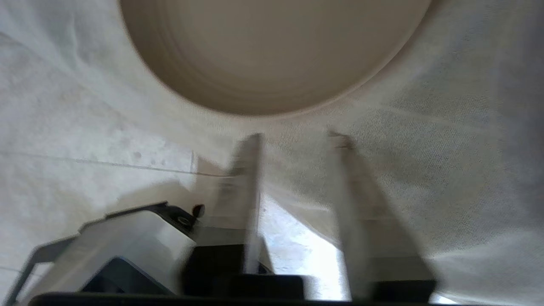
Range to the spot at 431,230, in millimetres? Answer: 164 mm.
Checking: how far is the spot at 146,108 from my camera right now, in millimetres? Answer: 224 mm.
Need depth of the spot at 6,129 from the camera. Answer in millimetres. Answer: 826 mm.
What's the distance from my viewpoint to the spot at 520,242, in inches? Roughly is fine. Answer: 5 in.
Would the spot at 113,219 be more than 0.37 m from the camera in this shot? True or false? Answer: True.
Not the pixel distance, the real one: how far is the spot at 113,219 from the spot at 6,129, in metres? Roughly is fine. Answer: 0.67 m.
